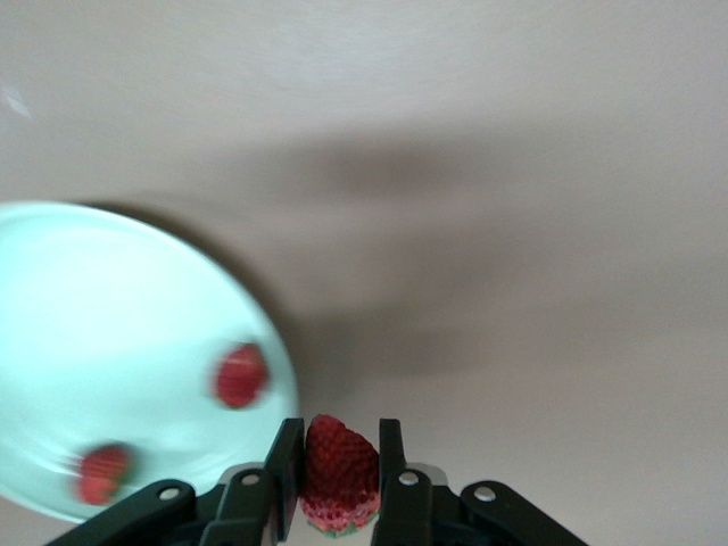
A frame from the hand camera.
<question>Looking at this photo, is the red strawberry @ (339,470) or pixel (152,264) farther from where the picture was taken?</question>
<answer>pixel (152,264)</answer>
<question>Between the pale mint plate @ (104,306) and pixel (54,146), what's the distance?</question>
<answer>roughly 3.2 inches</answer>
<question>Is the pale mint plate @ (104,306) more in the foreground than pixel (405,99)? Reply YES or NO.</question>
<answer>NO</answer>
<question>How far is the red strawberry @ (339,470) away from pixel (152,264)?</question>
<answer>roughly 5.8 inches</answer>
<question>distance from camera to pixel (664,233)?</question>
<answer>roughly 8.6 inches</answer>
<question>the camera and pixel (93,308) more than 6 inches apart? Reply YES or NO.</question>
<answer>YES</answer>
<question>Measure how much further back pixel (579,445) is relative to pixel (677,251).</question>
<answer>roughly 1.8 inches</answer>
